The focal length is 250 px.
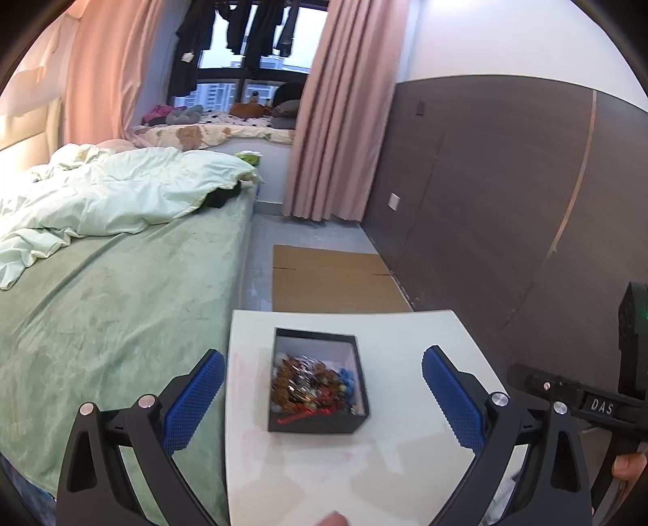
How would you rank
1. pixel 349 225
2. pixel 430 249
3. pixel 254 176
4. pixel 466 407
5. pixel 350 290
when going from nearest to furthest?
pixel 466 407
pixel 254 176
pixel 430 249
pixel 350 290
pixel 349 225

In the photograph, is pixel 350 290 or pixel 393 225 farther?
pixel 393 225

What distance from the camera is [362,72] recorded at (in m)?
1.180

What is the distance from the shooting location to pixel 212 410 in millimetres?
249

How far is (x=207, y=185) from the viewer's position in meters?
0.669

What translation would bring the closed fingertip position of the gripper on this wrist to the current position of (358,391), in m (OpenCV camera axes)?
(0.040, 0.096, 0.131)

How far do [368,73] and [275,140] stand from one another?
800 mm

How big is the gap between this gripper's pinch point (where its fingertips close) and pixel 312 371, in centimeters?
18.3

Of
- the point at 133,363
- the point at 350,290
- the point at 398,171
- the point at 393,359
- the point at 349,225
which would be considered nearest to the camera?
the point at 133,363

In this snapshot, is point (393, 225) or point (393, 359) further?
point (393, 225)

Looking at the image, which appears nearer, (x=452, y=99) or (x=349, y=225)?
(x=452, y=99)

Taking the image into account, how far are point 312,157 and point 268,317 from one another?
55.42 inches

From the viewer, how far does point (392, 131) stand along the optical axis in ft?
4.727

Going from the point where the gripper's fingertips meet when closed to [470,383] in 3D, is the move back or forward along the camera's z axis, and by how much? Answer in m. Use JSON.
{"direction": "back", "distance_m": 0.055}

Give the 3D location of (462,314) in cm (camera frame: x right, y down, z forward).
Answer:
(55.1, 15.1, 87.6)

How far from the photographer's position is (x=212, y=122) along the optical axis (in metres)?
1.618

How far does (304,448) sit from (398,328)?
27.3cm

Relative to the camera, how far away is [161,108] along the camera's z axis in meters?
1.618

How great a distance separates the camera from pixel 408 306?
1.239 metres

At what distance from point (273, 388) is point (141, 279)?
1.133 ft

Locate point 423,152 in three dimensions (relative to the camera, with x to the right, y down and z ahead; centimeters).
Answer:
(53.5, -67.1, 114.3)

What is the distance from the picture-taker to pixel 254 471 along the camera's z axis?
19.5 cm

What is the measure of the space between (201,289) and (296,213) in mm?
1412

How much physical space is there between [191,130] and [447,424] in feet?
6.452

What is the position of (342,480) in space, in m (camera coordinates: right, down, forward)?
(0.020, 0.222, 0.205)

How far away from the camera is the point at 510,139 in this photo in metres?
0.600

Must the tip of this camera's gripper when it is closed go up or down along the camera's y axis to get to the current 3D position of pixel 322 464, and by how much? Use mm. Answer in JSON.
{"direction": "down", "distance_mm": 173}
